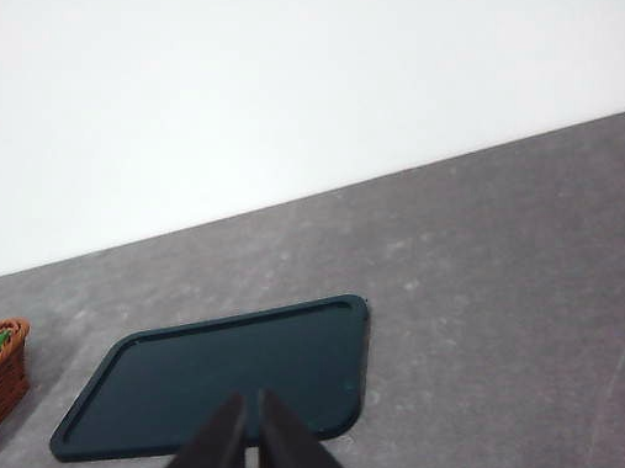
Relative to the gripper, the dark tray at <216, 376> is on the left.
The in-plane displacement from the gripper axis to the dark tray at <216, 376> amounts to 2.8 cm to the left and 18.0 cm down.
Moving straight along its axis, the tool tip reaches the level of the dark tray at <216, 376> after 30.7 cm.
